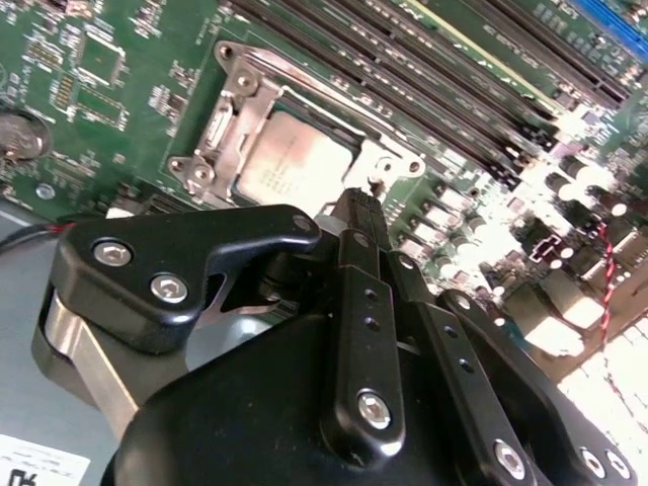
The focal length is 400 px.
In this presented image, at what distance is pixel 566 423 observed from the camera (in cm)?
8.6

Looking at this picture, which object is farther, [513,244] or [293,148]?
[513,244]

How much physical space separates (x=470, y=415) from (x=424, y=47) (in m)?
0.136

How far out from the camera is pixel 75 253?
69 millimetres

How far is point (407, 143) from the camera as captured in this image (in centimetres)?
17.6

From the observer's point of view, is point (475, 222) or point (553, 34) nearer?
point (553, 34)

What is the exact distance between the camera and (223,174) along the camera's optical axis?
17.9cm

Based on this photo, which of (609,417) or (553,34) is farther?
(609,417)

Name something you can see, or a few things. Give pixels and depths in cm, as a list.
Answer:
- chip (289,167): 17.5 cm

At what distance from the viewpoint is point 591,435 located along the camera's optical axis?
8.6 centimetres

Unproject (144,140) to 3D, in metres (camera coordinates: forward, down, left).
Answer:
(0.180, -0.045, 0.081)

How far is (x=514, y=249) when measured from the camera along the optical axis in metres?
0.202

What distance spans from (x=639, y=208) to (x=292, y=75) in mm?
169

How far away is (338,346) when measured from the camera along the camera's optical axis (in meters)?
0.075

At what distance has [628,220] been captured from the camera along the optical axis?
18.6 cm

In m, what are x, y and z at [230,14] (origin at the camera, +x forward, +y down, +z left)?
(0.154, -0.088, 0.036)

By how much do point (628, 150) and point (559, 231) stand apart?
0.045m

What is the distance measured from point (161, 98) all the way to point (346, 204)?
9.3 cm
